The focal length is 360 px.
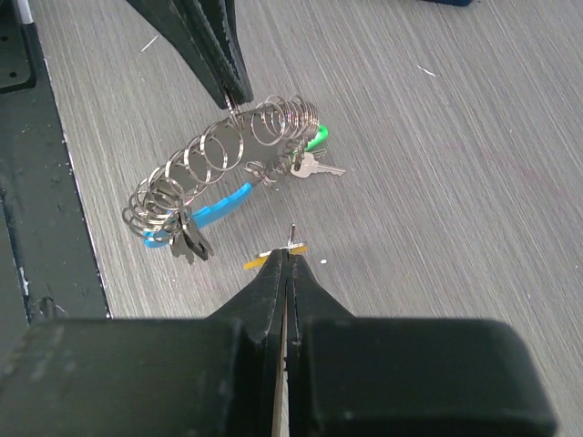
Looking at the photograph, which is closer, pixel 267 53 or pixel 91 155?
pixel 91 155

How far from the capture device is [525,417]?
0.029 m

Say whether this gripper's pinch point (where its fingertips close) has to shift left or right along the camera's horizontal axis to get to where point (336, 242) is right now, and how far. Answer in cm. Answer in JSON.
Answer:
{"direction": "right", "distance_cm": 4.3}

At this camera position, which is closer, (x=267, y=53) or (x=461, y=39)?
(x=267, y=53)

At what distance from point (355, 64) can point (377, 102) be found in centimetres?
4.9

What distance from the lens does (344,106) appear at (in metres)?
0.364

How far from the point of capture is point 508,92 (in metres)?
0.390

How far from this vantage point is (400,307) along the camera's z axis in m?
0.326

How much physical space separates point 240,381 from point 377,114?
35.9 centimetres

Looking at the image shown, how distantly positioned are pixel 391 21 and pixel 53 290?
1.410 feet

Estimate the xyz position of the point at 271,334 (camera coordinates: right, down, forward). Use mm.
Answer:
(-4, 22, 67)

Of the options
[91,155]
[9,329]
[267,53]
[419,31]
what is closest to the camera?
[9,329]

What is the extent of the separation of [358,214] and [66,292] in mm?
266

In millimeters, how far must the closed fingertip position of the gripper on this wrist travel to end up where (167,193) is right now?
64

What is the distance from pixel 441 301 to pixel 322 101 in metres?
0.227

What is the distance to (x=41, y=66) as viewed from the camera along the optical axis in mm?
338

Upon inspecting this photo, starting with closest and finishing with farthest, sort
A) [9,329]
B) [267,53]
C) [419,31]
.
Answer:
[9,329], [267,53], [419,31]

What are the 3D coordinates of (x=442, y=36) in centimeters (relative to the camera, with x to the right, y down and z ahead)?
(16.8, -20.3, 39.6)

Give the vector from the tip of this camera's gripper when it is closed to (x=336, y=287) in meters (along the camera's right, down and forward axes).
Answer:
(0.042, 0.045, 0.175)

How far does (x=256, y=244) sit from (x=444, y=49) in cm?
30.0

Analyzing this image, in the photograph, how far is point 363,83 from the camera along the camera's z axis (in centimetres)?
37.3

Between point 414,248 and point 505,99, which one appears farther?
point 505,99

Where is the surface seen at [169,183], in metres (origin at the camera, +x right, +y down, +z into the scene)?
(-0.056, -0.016, 0.161)

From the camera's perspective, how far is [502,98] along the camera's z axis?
387mm

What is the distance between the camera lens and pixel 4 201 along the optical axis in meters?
0.307

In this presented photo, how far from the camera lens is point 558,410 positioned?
0.320 m

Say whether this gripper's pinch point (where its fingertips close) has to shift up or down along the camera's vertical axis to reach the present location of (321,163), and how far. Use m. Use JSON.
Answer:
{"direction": "up", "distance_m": 0.071}
